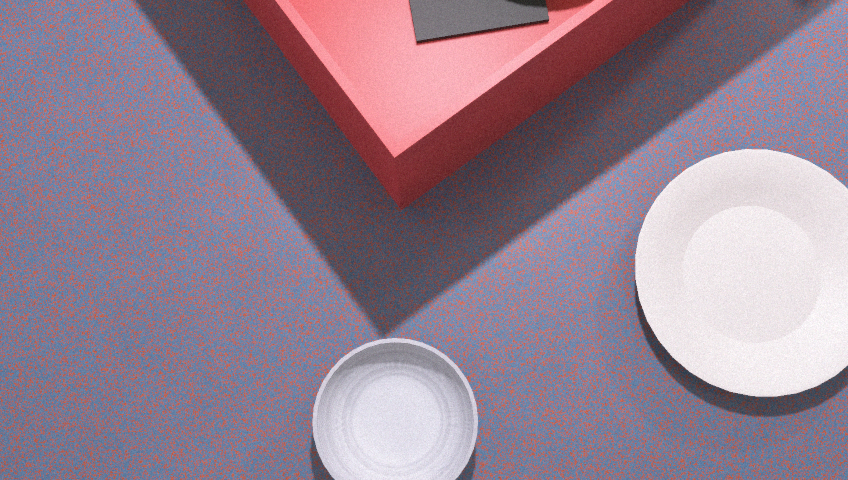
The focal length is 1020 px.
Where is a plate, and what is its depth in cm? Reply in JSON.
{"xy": [749, 272], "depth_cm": 76.5}
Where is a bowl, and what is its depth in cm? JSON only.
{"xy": [395, 414], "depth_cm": 74.9}
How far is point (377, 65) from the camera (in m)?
0.792
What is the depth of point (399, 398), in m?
0.751
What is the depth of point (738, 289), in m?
0.763
